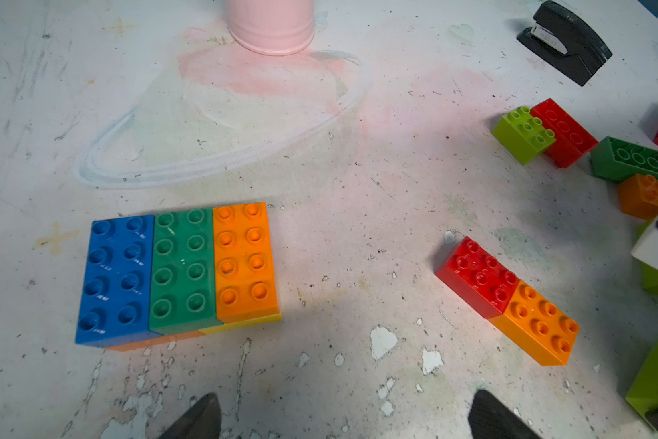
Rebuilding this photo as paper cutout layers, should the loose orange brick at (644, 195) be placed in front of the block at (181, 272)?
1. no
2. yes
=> 1.
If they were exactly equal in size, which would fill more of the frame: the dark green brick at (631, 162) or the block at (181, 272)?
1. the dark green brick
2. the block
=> 2.
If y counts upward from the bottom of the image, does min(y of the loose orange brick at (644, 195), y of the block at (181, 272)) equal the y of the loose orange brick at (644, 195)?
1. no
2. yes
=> 1.
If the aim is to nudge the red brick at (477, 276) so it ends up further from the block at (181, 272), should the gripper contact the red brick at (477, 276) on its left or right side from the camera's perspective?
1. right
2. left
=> 2.
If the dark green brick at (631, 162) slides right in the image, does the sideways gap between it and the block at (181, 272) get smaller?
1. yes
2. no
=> 2.
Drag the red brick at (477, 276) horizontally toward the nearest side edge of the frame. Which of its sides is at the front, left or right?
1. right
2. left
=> 1.
